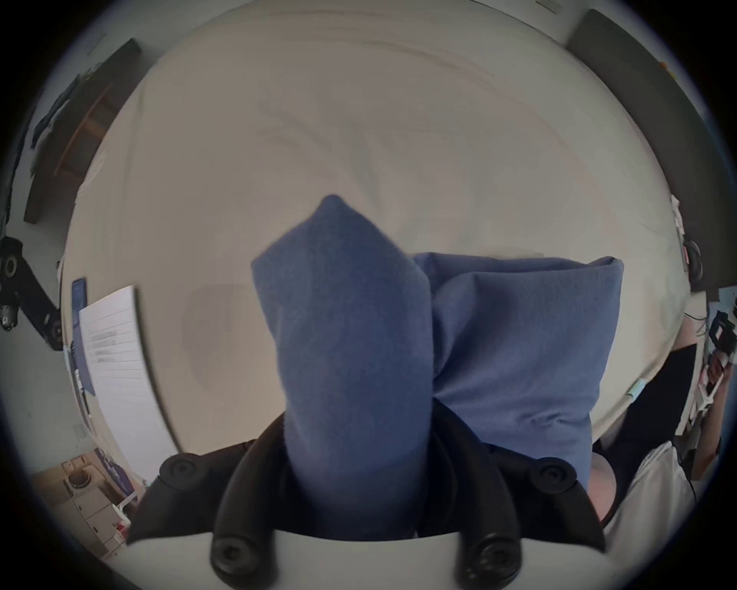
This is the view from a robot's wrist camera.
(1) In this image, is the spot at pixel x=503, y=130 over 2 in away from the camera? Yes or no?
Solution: yes
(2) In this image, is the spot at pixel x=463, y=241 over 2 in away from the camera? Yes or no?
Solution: yes
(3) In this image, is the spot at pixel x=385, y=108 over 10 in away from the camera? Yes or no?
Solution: no
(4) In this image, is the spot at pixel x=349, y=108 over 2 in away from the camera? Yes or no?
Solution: yes
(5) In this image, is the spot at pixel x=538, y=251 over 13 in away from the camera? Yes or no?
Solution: no
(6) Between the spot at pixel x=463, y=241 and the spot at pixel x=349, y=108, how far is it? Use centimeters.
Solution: 13.8 cm
